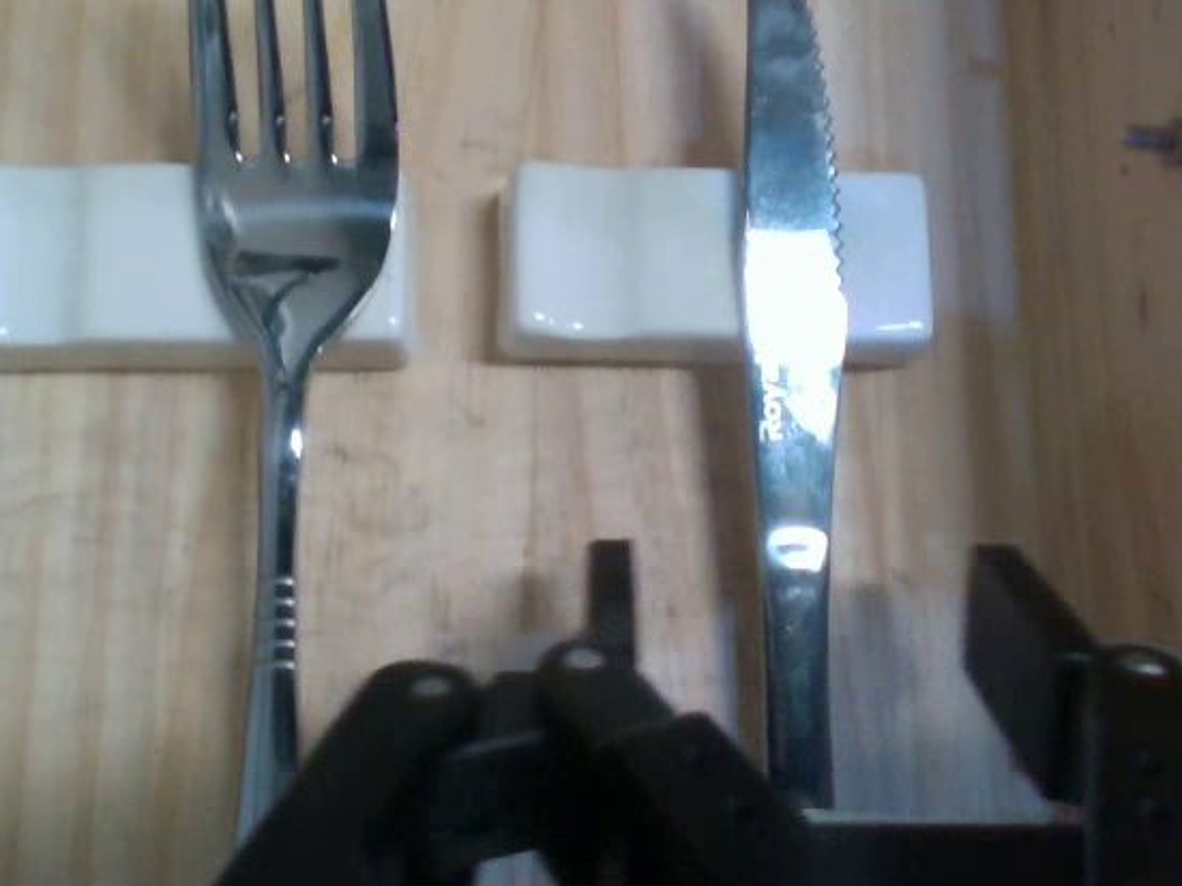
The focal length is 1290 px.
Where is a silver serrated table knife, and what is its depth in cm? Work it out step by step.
Position in the image: (790, 267)
Edges: (747, 360), (844, 360)
Apparent size = 844 - 747 = 97 px
Physical size ≈ 1.7 cm
Depth = focal length × physical size / apparent size = 1290 × 1.7 / 97 = 22.6 cm
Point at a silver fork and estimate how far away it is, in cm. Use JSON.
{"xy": [288, 204], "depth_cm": 21.1}
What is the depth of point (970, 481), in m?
0.24
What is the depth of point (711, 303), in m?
0.22
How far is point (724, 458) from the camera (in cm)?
23.4
